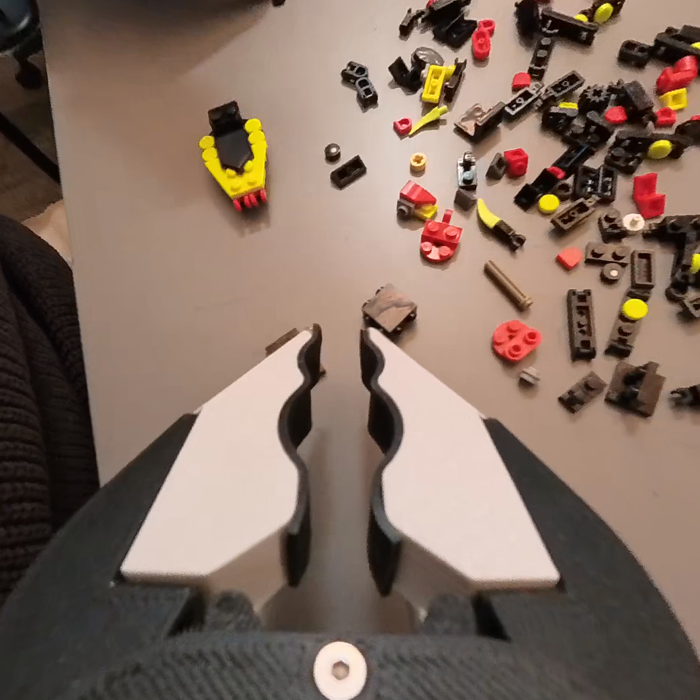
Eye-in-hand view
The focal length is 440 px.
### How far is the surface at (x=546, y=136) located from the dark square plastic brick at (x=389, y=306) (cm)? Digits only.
11.5

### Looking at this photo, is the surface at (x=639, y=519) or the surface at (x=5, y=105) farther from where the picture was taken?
surface at (x=5, y=105)

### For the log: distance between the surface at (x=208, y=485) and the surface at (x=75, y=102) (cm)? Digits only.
28.3

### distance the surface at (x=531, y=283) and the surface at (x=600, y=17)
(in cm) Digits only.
14.7

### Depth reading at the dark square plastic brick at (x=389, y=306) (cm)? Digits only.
18.0

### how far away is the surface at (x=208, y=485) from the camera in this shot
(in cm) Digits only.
7.6

